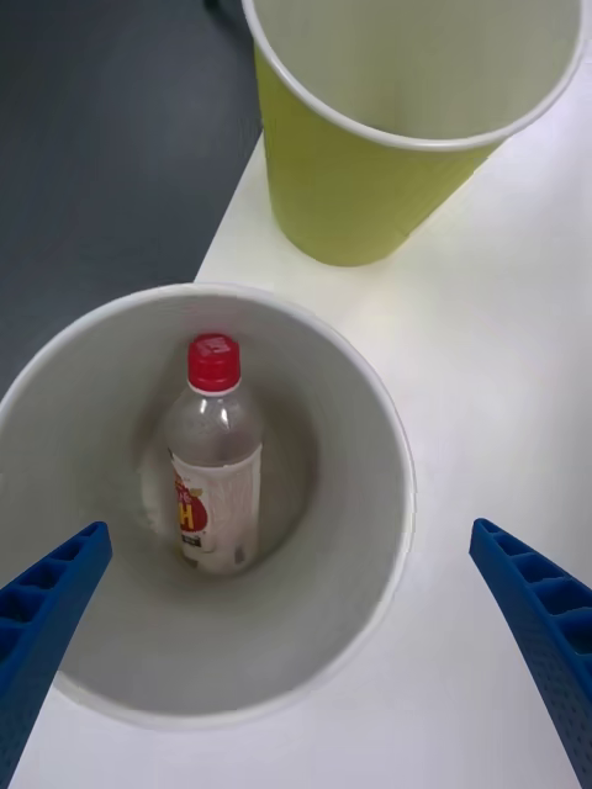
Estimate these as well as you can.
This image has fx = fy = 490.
To fit around the bottle located at (215, 439), the fingers should spread 59mm.
